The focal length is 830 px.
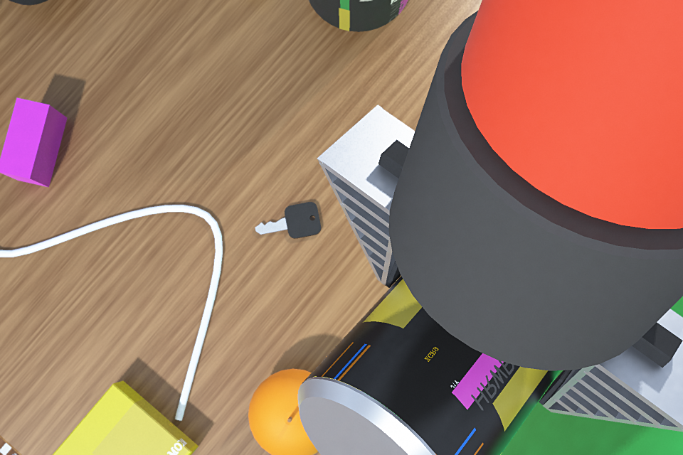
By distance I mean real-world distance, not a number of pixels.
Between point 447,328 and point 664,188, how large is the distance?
80mm

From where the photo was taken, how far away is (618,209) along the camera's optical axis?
0.173 m

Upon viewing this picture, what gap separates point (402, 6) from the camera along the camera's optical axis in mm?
616

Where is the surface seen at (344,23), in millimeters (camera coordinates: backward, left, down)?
(-612, -2, -149)

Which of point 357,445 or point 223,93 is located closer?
point 357,445

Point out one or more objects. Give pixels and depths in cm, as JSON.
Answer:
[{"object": "block", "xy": [32, 142], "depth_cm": 58.4}]

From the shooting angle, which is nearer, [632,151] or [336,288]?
[632,151]

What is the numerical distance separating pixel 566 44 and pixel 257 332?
478 mm

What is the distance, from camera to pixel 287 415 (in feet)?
1.787

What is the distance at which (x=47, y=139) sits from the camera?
0.596 metres

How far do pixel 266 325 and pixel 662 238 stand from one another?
0.449 m

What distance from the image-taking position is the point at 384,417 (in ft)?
0.821

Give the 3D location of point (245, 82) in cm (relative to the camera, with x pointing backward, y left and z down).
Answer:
(-62.7, 7.2, -10.9)

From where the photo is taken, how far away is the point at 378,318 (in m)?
0.280

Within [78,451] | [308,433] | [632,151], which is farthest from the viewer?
[78,451]

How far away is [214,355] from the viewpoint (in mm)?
605

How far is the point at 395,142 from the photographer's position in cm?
26.6

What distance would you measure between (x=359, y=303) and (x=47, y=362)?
0.755 feet
